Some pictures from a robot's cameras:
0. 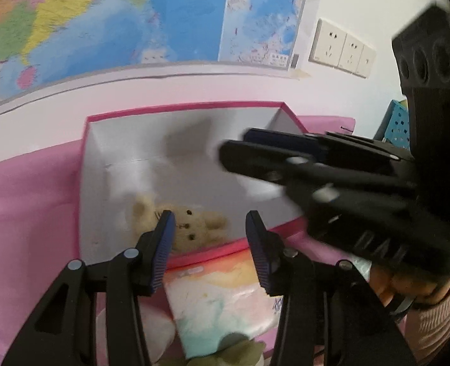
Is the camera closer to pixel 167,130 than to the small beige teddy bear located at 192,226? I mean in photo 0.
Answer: no
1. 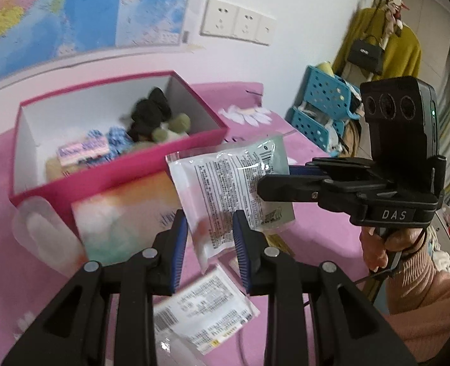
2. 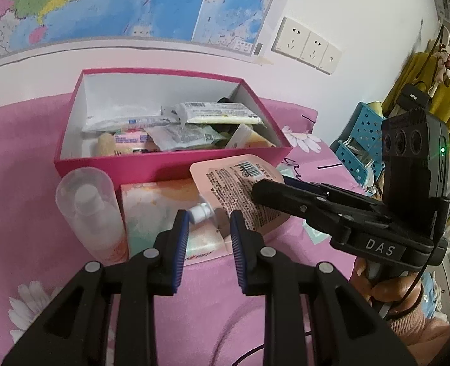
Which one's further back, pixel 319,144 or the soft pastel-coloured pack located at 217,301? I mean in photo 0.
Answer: the soft pastel-coloured pack located at 217,301
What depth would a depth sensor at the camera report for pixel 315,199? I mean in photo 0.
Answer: 6.4cm
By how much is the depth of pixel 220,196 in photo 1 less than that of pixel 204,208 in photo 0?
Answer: 13.0cm
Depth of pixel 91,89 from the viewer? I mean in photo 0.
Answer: 19.0cm
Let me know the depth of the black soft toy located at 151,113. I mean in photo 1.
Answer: 26.4cm
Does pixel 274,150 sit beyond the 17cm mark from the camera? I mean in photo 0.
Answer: no
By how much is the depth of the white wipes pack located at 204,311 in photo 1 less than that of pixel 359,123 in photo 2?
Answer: 50.8cm
